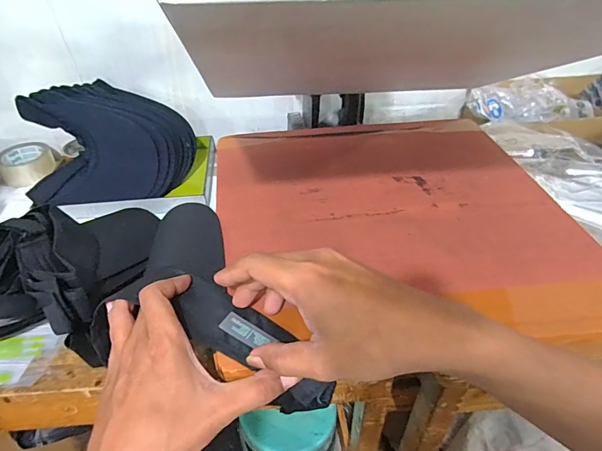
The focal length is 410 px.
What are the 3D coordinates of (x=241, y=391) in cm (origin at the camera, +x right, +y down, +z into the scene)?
(-4.4, 12.3, 29.8)

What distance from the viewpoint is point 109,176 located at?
683 mm

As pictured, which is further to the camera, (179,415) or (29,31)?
(29,31)

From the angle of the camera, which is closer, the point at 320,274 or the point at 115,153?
the point at 320,274

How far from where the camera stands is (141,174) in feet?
2.261

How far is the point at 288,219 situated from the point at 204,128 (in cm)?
47.0

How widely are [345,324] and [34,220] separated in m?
0.395

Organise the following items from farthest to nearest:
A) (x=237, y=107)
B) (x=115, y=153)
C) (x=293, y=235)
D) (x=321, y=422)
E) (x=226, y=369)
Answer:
(x=321, y=422)
(x=237, y=107)
(x=115, y=153)
(x=293, y=235)
(x=226, y=369)

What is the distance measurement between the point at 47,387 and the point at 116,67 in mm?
565

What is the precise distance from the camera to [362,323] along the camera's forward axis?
9.95 inches

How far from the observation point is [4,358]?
48.0 cm

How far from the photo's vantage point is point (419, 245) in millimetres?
419

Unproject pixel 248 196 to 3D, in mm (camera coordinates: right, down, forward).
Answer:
(-63, -35, 481)

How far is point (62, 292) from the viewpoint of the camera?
0.404 m

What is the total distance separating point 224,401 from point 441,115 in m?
0.752

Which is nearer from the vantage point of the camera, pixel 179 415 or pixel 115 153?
pixel 179 415

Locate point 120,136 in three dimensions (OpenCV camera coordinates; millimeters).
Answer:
(-305, -151, 666)

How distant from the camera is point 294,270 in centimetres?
26.8

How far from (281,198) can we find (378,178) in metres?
0.124

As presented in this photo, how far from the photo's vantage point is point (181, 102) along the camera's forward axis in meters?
0.801

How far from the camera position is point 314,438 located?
3.029 feet

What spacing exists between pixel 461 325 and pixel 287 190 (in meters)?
0.285

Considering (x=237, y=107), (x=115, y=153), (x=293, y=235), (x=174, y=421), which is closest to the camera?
(x=174, y=421)
